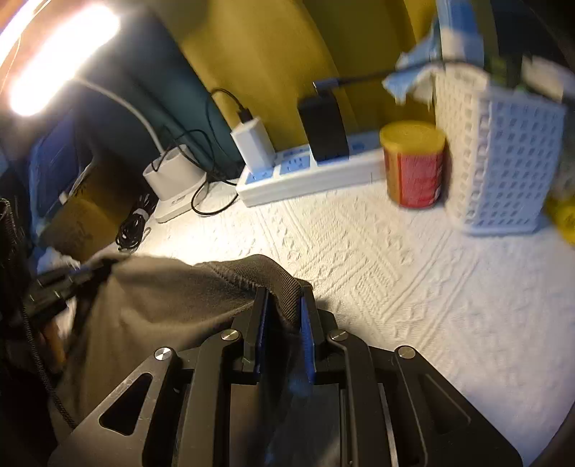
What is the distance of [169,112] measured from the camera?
245 mm

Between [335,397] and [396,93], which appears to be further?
[396,93]

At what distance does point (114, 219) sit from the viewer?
323 mm

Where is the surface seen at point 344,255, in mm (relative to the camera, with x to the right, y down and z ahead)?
(44, 16, 158)

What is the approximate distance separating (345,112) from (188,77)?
0.188 metres

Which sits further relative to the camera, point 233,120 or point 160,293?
point 233,120

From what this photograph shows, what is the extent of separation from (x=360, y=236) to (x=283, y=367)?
0.109 meters

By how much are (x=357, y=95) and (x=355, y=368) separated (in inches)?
8.24

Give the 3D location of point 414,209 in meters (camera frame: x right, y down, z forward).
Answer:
(0.106, -0.020, 0.158)

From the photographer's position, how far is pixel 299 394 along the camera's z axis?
0.095m

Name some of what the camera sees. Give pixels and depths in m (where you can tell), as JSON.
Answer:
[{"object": "white perforated basket", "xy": [499, 151]}, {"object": "yellow lid", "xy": [413, 137], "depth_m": 0.132}, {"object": "power strip", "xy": [309, 172], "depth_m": 0.197}]

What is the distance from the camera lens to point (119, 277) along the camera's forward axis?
0.574ft

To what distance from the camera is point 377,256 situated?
0.148 m

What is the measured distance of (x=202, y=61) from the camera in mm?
171

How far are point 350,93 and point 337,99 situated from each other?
1.4 cm

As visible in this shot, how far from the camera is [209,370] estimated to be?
55 mm

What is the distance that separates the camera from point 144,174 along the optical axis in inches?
11.58

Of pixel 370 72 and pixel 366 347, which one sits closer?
pixel 366 347
